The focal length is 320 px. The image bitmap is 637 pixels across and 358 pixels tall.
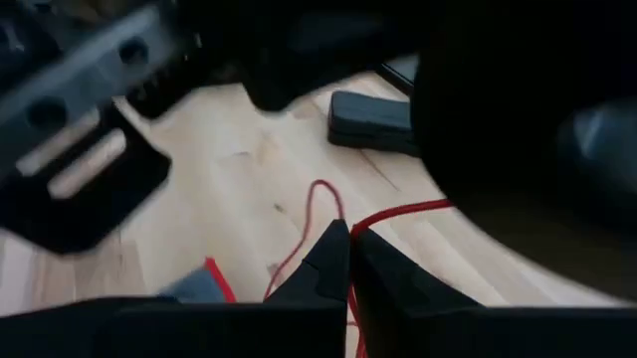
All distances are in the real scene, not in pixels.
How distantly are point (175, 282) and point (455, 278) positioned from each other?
0.23 metres

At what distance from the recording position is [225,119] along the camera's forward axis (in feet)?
1.40

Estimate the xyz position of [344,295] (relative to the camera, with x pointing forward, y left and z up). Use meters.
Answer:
(0.061, -0.005, -0.022)

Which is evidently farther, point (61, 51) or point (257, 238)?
point (257, 238)

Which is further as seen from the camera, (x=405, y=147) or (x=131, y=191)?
(x=405, y=147)

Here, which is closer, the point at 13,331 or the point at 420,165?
the point at 13,331

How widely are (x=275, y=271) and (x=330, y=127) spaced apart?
208 mm

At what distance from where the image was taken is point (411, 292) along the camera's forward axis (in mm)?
62

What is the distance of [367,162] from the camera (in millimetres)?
401

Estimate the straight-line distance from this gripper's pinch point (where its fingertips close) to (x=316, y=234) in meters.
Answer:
0.20

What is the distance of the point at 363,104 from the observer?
43.2cm

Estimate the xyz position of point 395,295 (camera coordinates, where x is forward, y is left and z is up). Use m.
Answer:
(0.062, -0.015, -0.022)

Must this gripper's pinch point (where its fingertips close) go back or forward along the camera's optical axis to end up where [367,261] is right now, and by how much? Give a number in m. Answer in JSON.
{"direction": "back", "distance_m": 0.030}

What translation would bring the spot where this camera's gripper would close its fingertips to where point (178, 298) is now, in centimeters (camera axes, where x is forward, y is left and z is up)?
(11.7, 11.1, -6.5)

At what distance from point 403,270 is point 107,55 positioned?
0.08 metres

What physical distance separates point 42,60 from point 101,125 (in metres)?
0.02

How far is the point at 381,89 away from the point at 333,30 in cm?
51.5

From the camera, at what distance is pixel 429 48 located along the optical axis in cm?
6.7

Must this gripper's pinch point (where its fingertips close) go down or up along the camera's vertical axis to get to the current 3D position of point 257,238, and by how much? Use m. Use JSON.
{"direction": "down", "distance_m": 0.034}

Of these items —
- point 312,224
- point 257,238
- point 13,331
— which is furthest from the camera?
point 312,224

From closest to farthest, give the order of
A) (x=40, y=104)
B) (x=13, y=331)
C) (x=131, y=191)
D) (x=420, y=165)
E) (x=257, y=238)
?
(x=40, y=104)
(x=131, y=191)
(x=13, y=331)
(x=257, y=238)
(x=420, y=165)

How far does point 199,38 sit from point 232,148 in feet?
1.03

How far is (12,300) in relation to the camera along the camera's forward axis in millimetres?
222

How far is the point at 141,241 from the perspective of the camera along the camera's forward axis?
27.2 cm

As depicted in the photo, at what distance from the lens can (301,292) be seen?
0.06m

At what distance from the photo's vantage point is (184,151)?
1.203ft

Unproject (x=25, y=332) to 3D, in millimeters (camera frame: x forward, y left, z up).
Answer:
(198, 183, -94)
